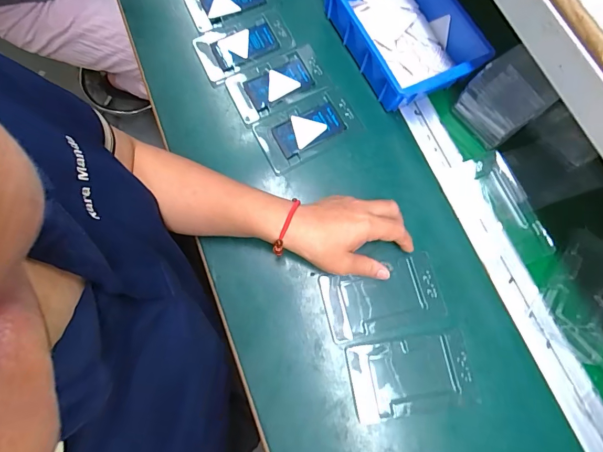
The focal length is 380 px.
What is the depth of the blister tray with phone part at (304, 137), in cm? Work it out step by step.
Opposite edges: (264, 153), (346, 103)
Real size: about 12.2 cm
Size in the image = sqrt((346 - 264)^2 + (153 - 103)^2) = 96 px
Depth = focal length * real size / size in the image = 380 * 12.2 / 96 = 48.3 cm
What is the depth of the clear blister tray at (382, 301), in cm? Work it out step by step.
Opposite edges: (324, 309), (436, 282)
Real size: about 12.9 cm
Size in the image = sqrt((436 - 324)^2 + (309 - 282)^2) = 115 px
Depth = focal length * real size / size in the image = 380 * 12.9 / 115 = 42.6 cm
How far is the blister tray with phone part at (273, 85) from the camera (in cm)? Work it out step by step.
Opposite edges: (233, 104), (317, 62)
Real size: about 12.3 cm
Size in the image = sqrt((317 - 233)^2 + (104 - 62)^2) = 94 px
Depth = focal length * real size / size in the image = 380 * 12.3 / 94 = 49.7 cm
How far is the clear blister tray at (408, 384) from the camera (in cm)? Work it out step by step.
Opposite edges: (351, 388), (469, 364)
Real size: about 12.8 cm
Size in the image = sqrt((469 - 351)^2 + (388 - 364)^2) = 120 px
Depth = focal length * real size / size in the image = 380 * 12.8 / 120 = 40.5 cm
